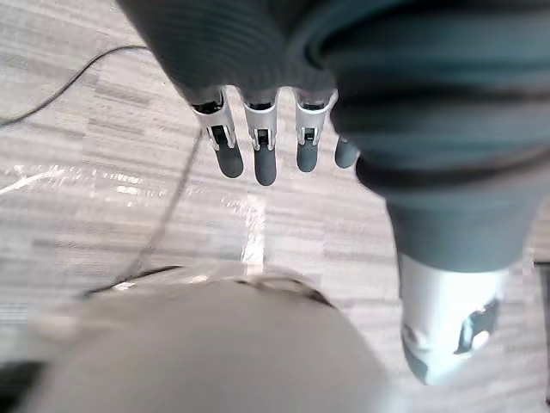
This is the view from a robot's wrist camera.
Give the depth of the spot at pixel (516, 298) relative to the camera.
98.4 cm
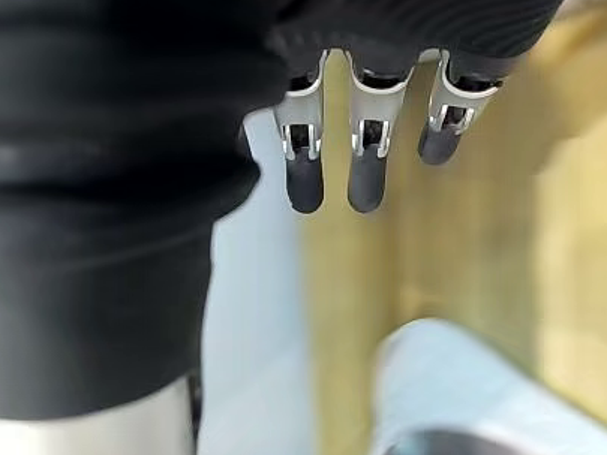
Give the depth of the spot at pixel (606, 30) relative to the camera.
14.4 cm
